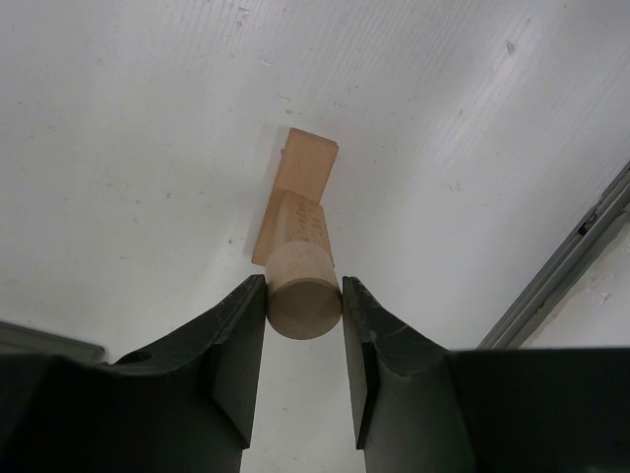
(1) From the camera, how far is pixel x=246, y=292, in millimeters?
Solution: 123
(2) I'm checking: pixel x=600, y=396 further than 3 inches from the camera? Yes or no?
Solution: no
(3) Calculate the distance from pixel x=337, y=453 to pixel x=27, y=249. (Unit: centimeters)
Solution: 30.6
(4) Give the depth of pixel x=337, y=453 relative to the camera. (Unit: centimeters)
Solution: 36.0
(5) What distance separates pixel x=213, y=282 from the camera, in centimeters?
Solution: 27.2
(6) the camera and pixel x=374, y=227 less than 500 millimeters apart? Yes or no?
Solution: yes
